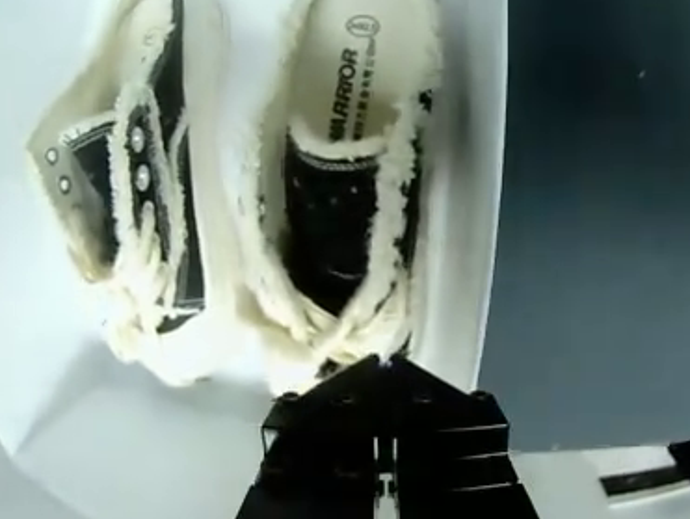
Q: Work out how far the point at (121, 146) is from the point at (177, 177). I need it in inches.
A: Approximately 2.1 inches
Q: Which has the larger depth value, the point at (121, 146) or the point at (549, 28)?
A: The point at (549, 28)
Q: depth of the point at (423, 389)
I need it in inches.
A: Approximately 3.7 inches
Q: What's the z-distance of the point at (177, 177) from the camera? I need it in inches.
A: Approximately 7.6 inches
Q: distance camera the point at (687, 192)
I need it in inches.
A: Approximately 7.6 inches
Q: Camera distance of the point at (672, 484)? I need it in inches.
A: Approximately 35.5 inches
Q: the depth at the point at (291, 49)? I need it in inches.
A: Approximately 6.8 inches
